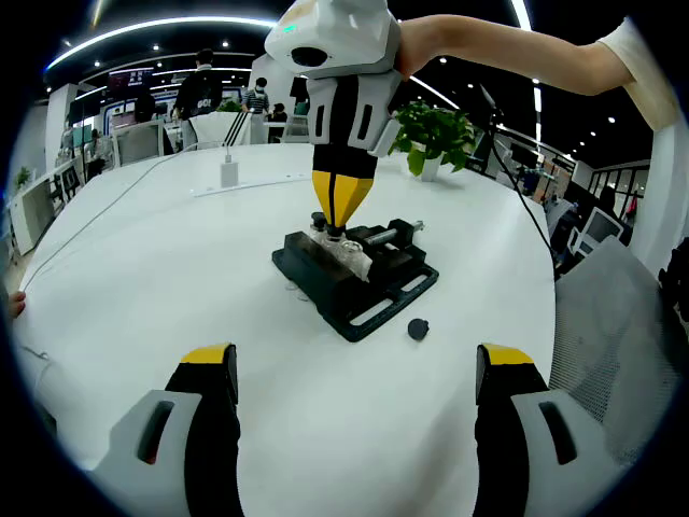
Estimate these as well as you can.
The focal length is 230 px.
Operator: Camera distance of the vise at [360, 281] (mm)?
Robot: 188 mm
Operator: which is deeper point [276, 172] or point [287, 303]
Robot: point [276, 172]
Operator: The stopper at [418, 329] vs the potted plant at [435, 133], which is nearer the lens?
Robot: the stopper
